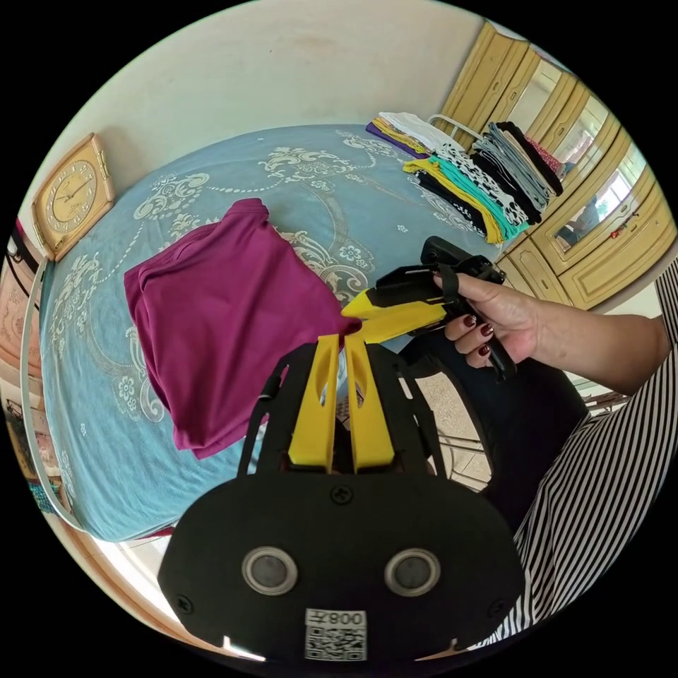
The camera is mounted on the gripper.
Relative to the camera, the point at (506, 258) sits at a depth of 1383 mm.
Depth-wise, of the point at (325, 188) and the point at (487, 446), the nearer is the point at (487, 446).
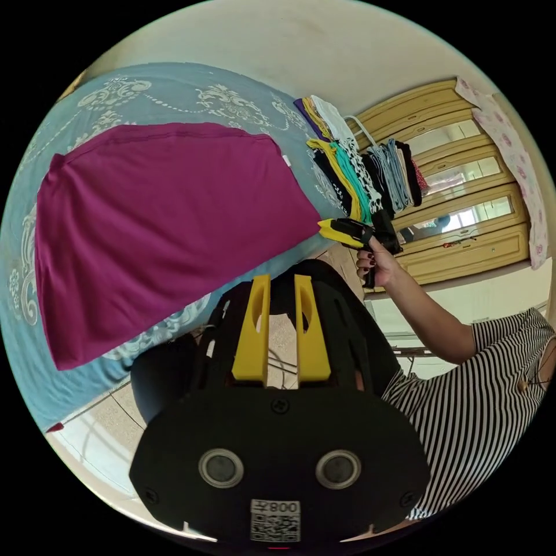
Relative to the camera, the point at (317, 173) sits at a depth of 555 mm.
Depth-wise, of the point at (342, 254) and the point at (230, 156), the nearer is the point at (230, 156).
